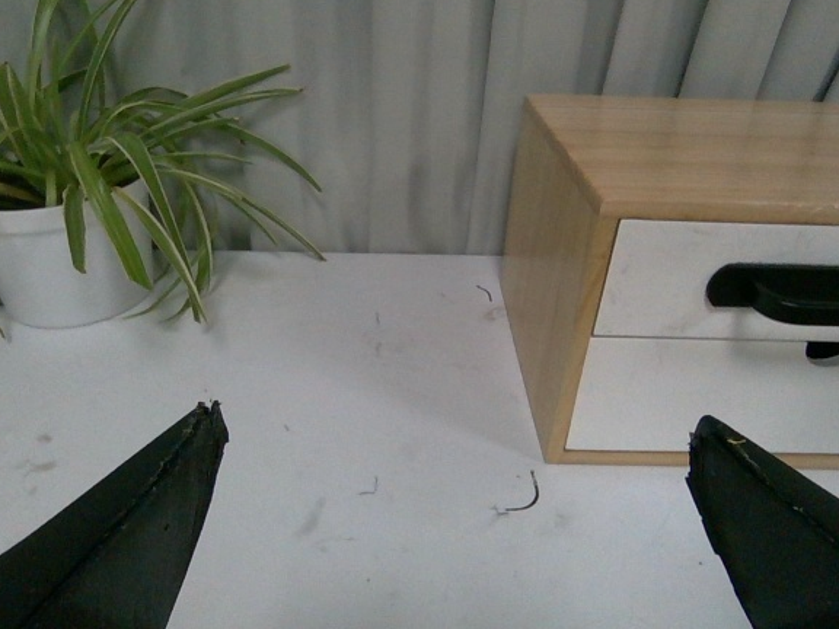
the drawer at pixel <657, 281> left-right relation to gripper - Right
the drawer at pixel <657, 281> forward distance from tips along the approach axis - 223 mm
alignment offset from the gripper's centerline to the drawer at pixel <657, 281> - Right 147 mm, down 100 mm
